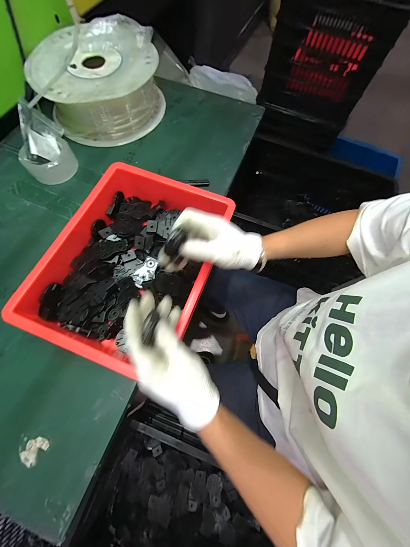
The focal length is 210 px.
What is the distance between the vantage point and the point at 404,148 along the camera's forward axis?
1.436 m

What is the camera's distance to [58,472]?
318mm

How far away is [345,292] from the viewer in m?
0.276

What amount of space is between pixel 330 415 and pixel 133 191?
0.508 meters

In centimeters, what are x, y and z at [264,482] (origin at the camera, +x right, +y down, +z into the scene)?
(6.6, 23.2, 23.8)

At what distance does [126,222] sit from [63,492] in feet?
1.461

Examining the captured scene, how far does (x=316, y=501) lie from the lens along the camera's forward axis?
0.792 feet

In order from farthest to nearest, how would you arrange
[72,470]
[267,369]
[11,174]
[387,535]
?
[11,174] → [267,369] → [72,470] → [387,535]

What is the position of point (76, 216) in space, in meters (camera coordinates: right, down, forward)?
(-0.263, -0.117, 0.439)

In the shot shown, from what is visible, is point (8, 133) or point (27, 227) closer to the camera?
point (27, 227)

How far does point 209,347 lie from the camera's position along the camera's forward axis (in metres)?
1.075

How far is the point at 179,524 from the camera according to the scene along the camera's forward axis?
55.6 centimetres

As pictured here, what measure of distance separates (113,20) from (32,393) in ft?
2.741

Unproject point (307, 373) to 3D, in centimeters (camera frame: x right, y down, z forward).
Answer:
(12.6, 12.3, 26.3)

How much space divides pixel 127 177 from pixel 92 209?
0.097 m

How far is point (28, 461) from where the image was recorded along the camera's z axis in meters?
0.319

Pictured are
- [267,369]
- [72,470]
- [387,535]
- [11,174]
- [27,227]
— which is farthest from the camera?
[11,174]

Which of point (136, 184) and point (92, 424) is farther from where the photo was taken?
point (136, 184)

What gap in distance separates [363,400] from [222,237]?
22.4cm

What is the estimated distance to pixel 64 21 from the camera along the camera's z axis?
1.823 ft

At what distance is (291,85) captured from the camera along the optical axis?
774 millimetres

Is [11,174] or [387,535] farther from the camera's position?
[11,174]

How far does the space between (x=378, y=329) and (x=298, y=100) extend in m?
0.939
